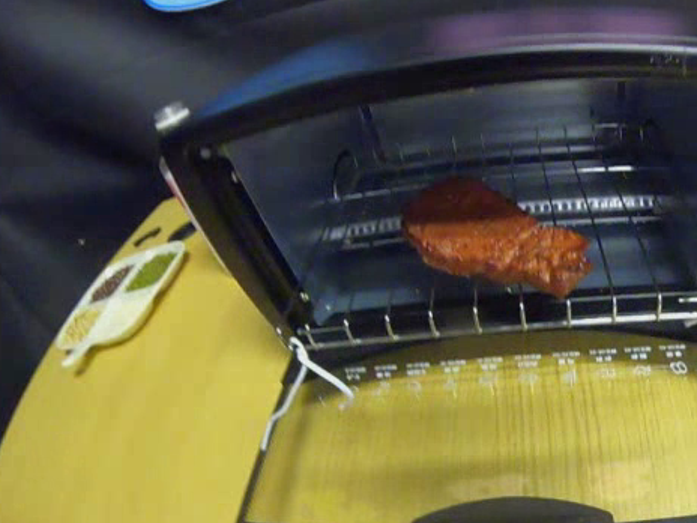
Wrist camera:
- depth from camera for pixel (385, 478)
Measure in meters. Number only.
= 0.234
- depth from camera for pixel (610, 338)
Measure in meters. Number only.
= 0.258
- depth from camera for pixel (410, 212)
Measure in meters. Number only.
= 0.300
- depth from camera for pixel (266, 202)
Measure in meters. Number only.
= 0.270
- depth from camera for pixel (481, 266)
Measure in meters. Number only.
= 0.241
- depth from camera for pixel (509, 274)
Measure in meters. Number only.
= 0.232
